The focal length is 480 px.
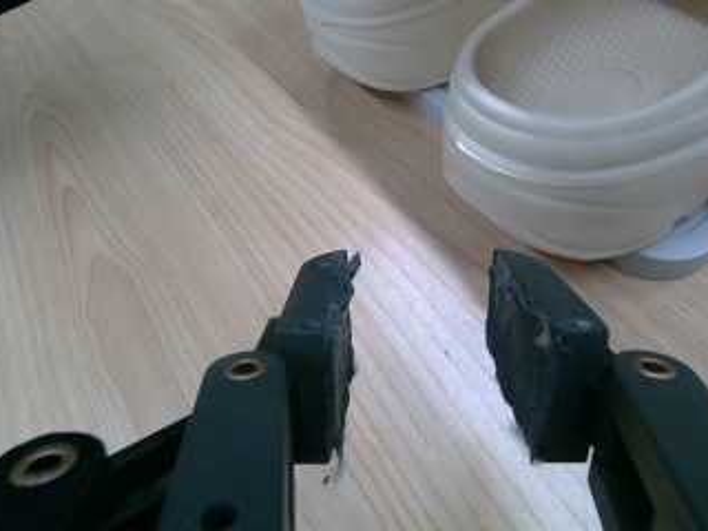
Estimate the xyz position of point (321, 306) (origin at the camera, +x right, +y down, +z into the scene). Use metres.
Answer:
(-0.005, 0.007, 0.082)

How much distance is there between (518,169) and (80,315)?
0.189 meters

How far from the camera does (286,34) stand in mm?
305

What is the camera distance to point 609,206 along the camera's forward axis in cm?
13.5

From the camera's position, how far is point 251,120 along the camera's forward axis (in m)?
0.263

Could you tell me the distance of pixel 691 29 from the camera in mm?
170

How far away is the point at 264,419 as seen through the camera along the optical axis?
0.061m

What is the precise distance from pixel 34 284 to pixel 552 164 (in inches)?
9.03

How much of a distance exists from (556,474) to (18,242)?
26.3 cm

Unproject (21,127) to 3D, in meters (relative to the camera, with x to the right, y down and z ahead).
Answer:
(-0.206, -0.086, 0.309)

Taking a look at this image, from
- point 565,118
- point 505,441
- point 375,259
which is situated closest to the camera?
point 565,118

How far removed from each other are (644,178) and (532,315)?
0.079m

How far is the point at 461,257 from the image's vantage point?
0.187m

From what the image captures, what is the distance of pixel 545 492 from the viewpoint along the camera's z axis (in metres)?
0.137

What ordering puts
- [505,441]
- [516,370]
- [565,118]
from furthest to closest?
1. [505,441]
2. [565,118]
3. [516,370]

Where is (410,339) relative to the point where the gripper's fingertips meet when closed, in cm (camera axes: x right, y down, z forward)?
(0.5, 2.0, 6.1)

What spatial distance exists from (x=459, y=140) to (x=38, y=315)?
0.195 m

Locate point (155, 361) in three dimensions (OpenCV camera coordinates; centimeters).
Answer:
(-7.7, 3.8, 19.2)

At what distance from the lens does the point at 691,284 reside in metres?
0.160

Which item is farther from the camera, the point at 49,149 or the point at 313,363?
the point at 49,149

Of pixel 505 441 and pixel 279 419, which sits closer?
pixel 279 419

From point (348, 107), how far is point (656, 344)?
180mm

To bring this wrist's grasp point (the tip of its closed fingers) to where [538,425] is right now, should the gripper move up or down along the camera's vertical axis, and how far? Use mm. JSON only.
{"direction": "down", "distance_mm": 20}

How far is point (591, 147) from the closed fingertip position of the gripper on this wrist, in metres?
0.062

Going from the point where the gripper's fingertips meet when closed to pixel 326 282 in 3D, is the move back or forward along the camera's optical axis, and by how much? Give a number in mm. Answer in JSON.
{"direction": "back", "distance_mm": 22}

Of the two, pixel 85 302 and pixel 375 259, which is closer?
pixel 375 259

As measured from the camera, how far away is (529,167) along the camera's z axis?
0.133 m
